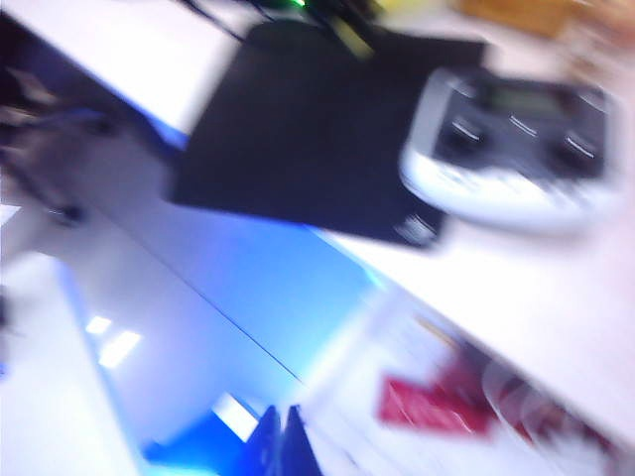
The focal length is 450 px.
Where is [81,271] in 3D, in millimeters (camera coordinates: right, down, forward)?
(-723, 104, 1359)

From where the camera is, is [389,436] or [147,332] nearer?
[389,436]

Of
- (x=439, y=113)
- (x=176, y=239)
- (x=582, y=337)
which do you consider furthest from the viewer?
(x=176, y=239)

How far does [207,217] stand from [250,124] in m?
0.89

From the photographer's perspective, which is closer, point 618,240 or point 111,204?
point 618,240

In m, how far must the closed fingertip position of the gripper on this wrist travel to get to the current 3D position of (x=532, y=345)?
0.33

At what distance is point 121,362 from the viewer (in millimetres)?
1210

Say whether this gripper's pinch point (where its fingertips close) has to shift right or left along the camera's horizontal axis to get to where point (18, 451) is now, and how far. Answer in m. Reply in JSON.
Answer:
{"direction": "left", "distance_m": 0.263}

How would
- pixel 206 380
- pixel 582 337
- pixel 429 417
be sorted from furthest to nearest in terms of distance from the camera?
1. pixel 206 380
2. pixel 429 417
3. pixel 582 337

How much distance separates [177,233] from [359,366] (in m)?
0.96

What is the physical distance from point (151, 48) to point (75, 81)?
131.6 centimetres

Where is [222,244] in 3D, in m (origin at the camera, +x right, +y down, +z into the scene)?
(-0.292, 0.023, 1.310)

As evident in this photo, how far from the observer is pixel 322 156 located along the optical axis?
47.7 cm

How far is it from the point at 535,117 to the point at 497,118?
0.03 m

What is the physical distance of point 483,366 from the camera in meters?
0.50

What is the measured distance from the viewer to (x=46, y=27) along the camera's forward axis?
2.170ft

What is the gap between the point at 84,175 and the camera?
59.83 inches

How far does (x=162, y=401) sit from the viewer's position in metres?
1.15

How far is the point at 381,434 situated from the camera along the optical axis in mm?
508

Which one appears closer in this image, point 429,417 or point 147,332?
point 429,417

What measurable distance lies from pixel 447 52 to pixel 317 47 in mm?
153

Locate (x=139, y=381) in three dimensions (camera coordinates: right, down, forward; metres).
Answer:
(-0.478, 0.377, 1.179)

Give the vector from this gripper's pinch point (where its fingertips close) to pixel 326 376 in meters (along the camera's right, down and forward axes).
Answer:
(0.013, 0.113, 0.387)

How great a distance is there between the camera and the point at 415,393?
0.51m

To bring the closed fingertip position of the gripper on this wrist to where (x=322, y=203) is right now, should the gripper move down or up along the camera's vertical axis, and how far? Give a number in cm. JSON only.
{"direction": "up", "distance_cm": 7.0}

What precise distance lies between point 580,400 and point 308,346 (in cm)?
84.9

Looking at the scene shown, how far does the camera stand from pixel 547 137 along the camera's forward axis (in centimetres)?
38.6
